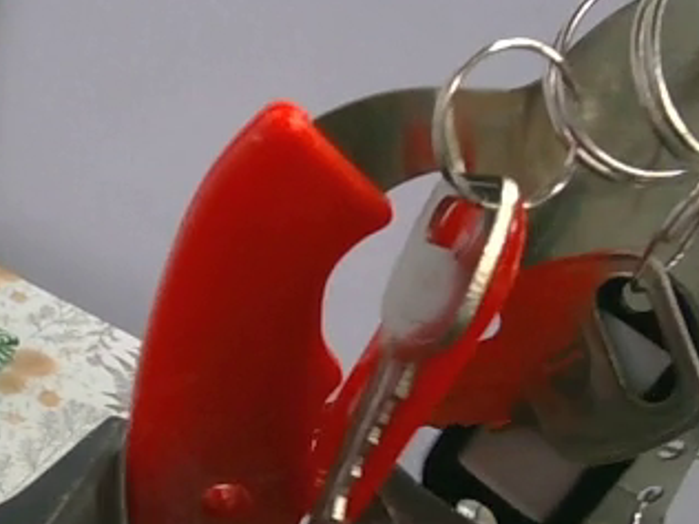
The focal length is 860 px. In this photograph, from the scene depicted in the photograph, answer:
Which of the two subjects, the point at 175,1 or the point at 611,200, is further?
the point at 175,1

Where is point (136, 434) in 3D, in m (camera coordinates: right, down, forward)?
(-0.029, 0.023, 0.112)

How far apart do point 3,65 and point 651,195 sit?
898 mm

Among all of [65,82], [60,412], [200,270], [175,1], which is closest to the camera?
[200,270]

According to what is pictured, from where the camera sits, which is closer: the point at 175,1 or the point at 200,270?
the point at 200,270

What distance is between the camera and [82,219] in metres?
0.907

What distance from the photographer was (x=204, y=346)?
0.106m

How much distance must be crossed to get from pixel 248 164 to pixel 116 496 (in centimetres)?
5.1

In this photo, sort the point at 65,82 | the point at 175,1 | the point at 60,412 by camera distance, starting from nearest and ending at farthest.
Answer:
the point at 60,412 → the point at 175,1 → the point at 65,82

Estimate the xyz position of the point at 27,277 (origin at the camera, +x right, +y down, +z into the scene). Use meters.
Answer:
(-0.368, 0.017, 0.951)

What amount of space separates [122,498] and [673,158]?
8.4 centimetres

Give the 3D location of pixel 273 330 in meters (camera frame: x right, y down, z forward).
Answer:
(-0.010, 0.008, 0.105)

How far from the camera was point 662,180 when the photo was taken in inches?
4.18

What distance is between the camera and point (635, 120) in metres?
0.105

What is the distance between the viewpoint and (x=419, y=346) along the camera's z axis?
102 mm

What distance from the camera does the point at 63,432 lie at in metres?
0.689

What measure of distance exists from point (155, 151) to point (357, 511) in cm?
79.0

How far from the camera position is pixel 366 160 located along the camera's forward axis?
0.343ft

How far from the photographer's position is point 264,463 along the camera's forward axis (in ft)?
0.368

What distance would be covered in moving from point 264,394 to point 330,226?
0.080 feet

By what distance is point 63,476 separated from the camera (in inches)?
4.23

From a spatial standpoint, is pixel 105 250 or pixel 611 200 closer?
pixel 611 200

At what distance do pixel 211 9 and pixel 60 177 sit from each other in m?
0.250
